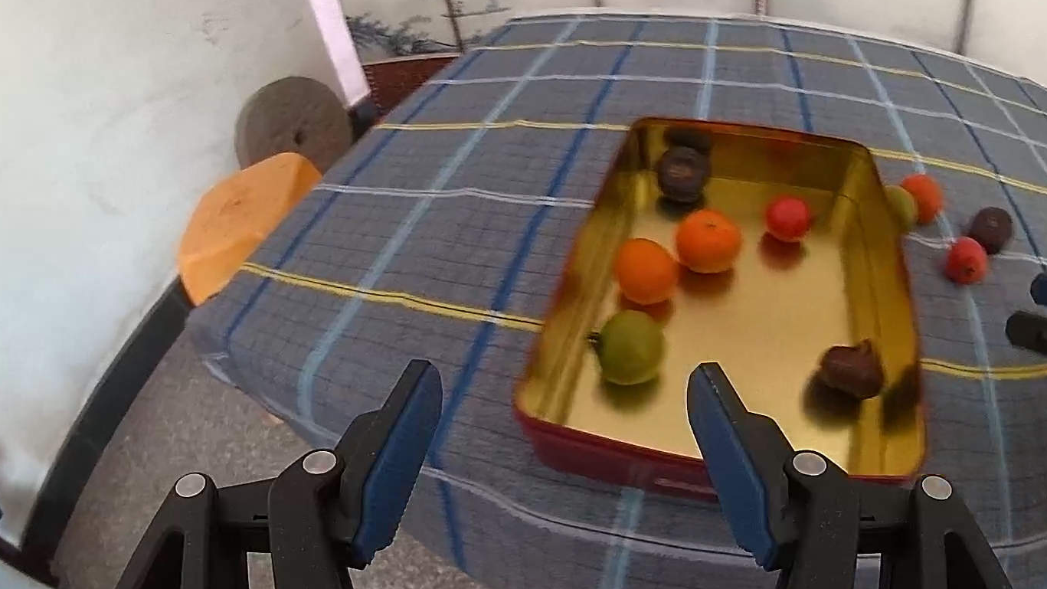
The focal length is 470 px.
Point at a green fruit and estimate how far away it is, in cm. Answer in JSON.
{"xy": [629, 347], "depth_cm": 21.6}
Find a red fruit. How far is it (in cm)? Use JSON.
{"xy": [966, 263], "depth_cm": 22.2}
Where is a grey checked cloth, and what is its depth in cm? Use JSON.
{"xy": [438, 233], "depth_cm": 34.3}
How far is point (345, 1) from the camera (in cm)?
145.1
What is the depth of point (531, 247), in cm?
31.9
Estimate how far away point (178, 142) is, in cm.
108.9
